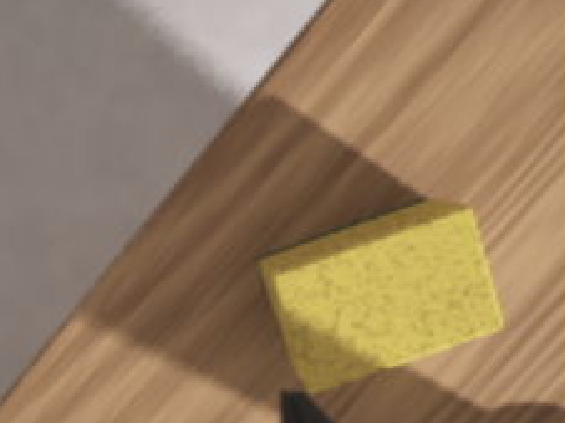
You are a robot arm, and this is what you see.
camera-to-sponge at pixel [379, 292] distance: 9.7 in
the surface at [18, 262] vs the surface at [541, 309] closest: the surface at [541, 309]
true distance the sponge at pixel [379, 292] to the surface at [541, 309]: 4.1 in
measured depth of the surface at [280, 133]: 10.7 in
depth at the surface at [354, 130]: 11.0 in
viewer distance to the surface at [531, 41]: 11.5 in
